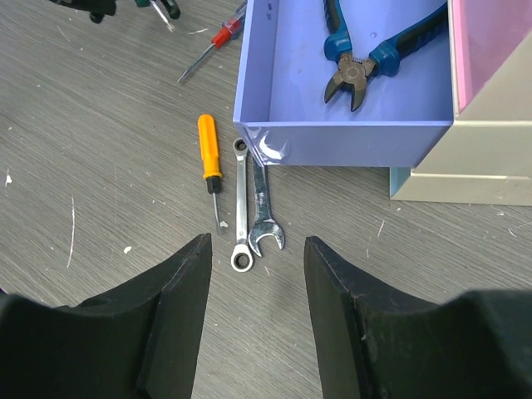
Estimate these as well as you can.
(1) If someone crossed the orange-handled screwdriver located at (208, 150) over to the gripper's opposite side, would it move right or left as seen by the camera?
Solution: right
(2) To move the pink drawer located at (490, 41) toward the frame edge it is already nearest, should the wrist yaw right or left?
Solution: left
